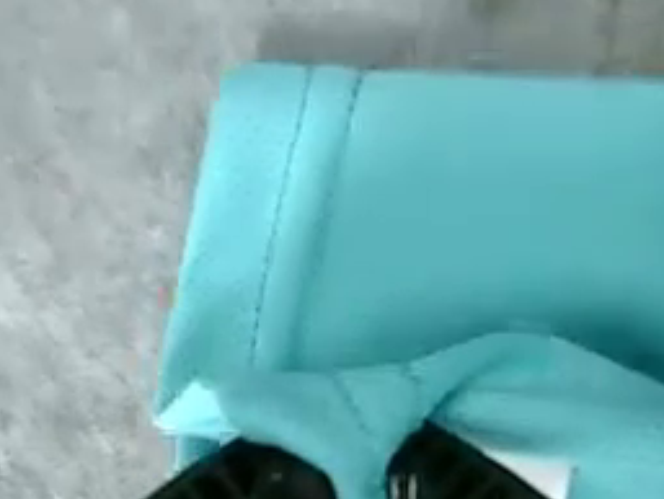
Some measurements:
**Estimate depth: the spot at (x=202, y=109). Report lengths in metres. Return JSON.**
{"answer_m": 0.184}

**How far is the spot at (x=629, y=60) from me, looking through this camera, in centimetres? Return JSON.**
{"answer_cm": 17.5}

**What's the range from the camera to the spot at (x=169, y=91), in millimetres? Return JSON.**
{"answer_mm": 182}

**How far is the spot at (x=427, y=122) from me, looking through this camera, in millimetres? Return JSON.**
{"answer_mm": 167}

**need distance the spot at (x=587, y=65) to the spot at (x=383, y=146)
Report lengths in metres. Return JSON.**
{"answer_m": 0.035}

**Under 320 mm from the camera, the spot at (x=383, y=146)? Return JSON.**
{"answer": true}

